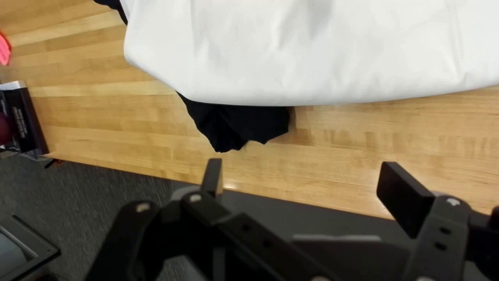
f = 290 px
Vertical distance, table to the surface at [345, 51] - 36mm
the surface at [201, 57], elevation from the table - 81mm
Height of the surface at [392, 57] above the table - 33mm
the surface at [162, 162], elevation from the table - 0mm
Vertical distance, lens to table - 389mm
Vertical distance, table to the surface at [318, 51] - 41mm
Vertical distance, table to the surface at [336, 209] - 0mm
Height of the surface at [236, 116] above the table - 44mm
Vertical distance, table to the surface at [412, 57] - 31mm
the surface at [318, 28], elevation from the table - 29mm
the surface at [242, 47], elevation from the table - 61mm
